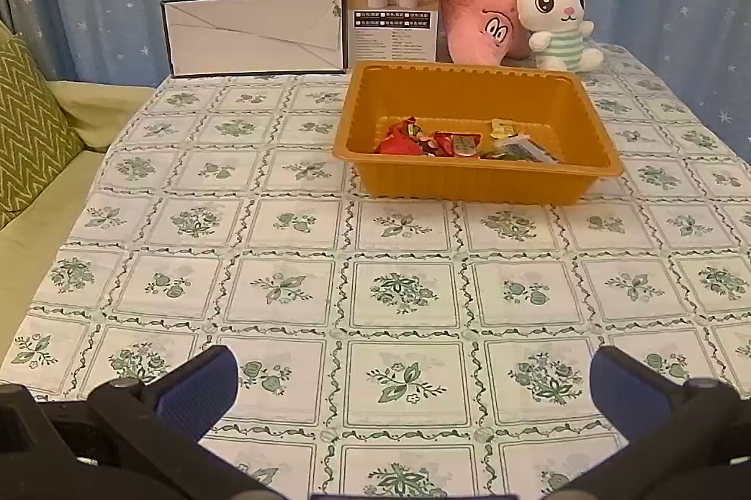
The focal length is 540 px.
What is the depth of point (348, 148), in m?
0.496
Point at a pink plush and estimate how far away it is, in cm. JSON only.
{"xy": [479, 14], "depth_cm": 76.0}
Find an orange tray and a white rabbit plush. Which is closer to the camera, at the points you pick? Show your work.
Orange tray: pixel (479, 185), depth ~ 51.5 cm
White rabbit plush: pixel (559, 14), depth ~ 72.5 cm
Compare the depths: 51.5 < 72.5
Closer to the camera: orange tray
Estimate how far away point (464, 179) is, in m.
0.507
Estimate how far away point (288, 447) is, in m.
0.322
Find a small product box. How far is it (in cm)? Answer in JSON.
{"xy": [393, 11], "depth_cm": 74.2}
